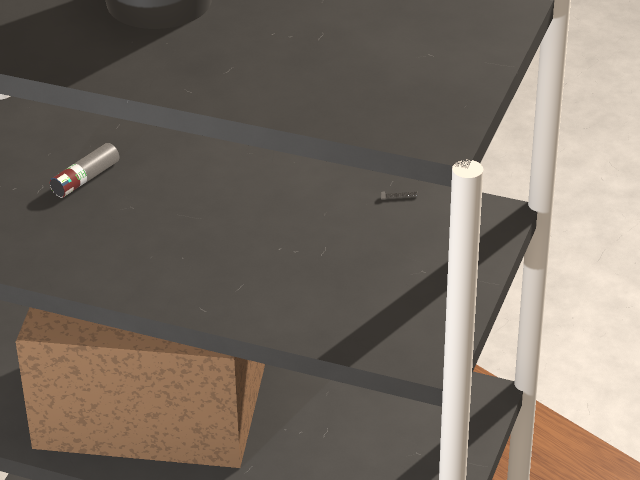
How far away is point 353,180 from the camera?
3.848 feet

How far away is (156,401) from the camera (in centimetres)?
115.9

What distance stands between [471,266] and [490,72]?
113mm

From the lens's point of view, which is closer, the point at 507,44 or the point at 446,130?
the point at 446,130

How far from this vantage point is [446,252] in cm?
111.4

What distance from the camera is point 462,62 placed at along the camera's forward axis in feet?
3.27

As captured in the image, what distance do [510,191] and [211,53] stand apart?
2483mm

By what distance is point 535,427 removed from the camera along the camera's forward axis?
167.5 cm

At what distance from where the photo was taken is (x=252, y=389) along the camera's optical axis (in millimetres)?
1214

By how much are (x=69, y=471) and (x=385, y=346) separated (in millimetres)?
262

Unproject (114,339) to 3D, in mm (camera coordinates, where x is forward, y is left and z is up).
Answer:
(1143, 130, -63)

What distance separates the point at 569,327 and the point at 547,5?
7.028ft

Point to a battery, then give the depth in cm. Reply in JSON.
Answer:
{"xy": [84, 170], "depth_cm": 116.4}

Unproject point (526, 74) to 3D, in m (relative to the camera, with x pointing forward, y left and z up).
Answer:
(3.769, -0.430, 0.345)

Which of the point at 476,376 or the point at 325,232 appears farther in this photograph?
the point at 476,376

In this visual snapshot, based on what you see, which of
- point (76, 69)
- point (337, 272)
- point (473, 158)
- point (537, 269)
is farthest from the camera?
point (537, 269)

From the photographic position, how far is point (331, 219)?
3.743 feet

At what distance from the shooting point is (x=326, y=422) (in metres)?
1.22
